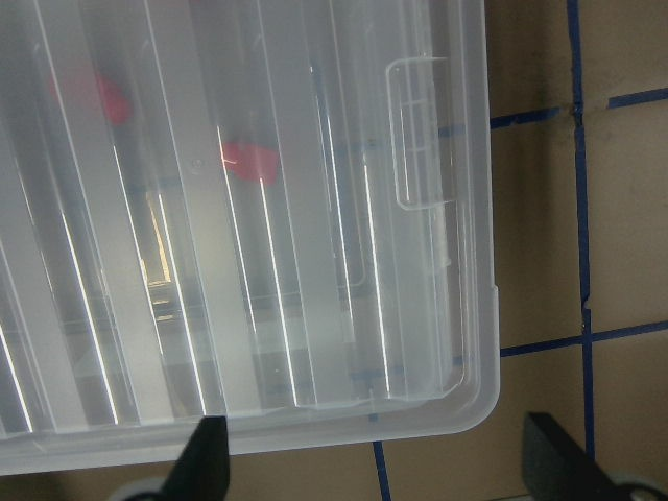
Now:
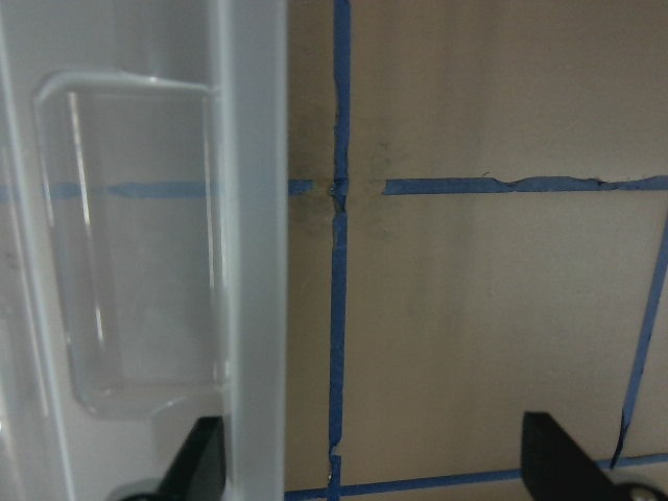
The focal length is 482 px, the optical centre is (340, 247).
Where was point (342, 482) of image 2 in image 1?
[593, 330]
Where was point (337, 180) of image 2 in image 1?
[575, 103]
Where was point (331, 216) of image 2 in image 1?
[573, 129]
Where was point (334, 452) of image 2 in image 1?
[585, 306]
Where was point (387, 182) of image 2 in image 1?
[609, 99]
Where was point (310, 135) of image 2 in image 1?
[556, 76]
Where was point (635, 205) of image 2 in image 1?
out of view
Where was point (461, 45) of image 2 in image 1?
out of view
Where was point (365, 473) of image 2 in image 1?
[609, 322]
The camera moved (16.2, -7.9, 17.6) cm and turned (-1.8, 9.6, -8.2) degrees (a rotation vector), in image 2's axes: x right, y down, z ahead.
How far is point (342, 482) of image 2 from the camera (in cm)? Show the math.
In image 1: (593, 330)
Lens distortion: small
With the camera's turn undone = (593, 330) rotated by (1.8, -9.6, 8.2) degrees = (485, 337)
Shift in y = 337 - 482 = -145 px
Pixels from centre = 337 - 247 = 90 px
Depth = (focal length × move down - pixels from centre × move ahead) / shift = (482 × (-7.9) - 90 × 17.6) / (-145) = (-3807.8 - 1584) / (-145) = -5391.8 / (-145) = 37.2 cm
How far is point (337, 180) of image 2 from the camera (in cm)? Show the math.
In image 1: (575, 103)
Lens distortion: small
With the camera's turn undone = (575, 103) rotated by (1.8, -9.6, 8.2) degrees = (501, 124)
Shift in x = 501 - 337 = 164 px
Pixels from centre = 501 - 340 = 161 px
Depth = (focal length × move right - pixels from centre × move ahead) / shift = (482 × 16.2 - 161 × 17.6) / 164 = (7808.4 - 2833.6) / 164 = 4974.8 / 164 = 30.3 cm
